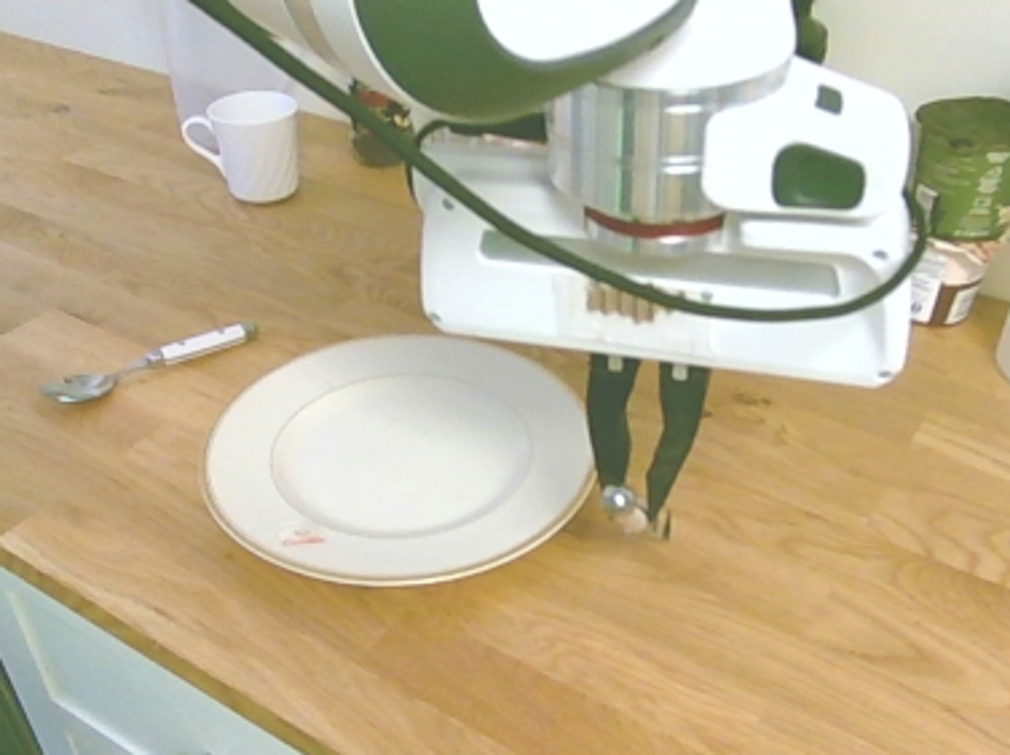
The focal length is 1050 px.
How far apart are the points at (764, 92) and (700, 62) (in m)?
0.028
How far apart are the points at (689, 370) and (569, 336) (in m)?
0.052
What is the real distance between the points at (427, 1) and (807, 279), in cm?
19.4
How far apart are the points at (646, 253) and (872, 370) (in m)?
0.097
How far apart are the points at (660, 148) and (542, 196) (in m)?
0.065
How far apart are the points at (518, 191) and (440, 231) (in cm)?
3.9
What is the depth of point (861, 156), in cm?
34.8
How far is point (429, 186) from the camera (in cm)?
43.3
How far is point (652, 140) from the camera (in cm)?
34.9
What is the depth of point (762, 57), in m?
0.340
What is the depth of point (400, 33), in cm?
26.7
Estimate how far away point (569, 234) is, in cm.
41.2
